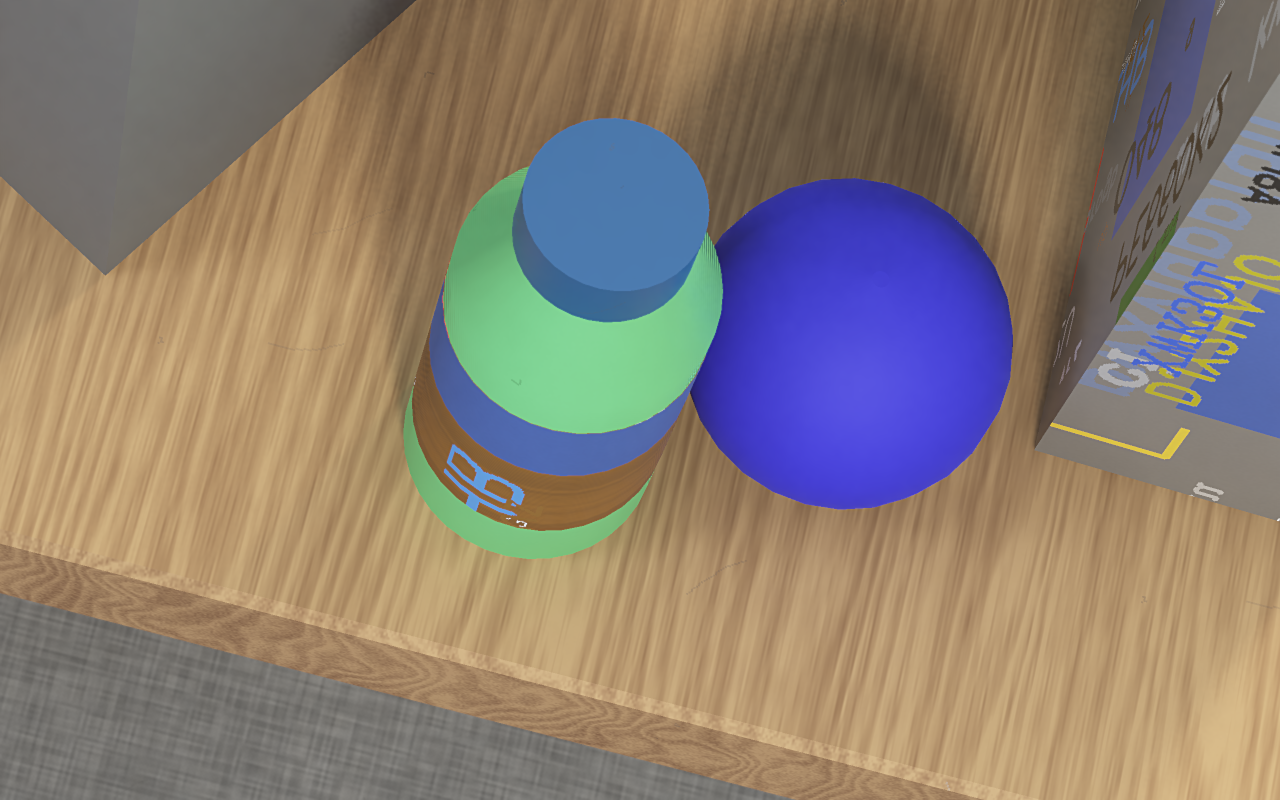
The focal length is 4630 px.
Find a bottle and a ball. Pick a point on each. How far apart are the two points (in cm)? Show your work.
Bottle: pixel (565, 342), depth ≈ 74.6 cm
Ball: pixel (853, 344), depth ≈ 78.7 cm
Gap across the image ≈ 4.8 cm
Depth gap = 78.7 - 74.6 = 4.1 cm
Total distance = √(gap across the image² + depth gap²) = √(4.8² + 4.1²) = 6.3 cm
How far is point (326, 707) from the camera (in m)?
1.486
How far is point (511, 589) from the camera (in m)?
0.820
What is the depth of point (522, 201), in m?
0.733
